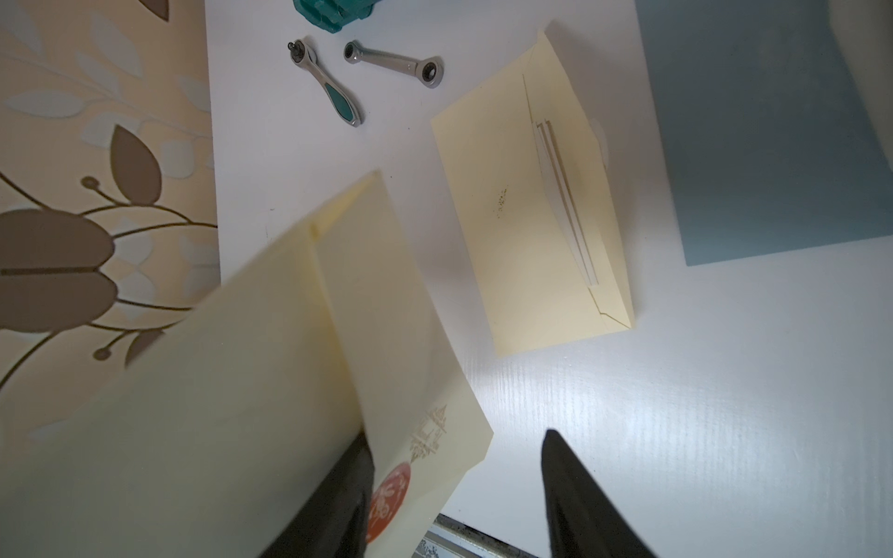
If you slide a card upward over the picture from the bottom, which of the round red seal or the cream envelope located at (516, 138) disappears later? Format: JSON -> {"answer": "the cream envelope"}
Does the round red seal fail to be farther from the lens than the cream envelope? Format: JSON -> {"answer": "yes"}
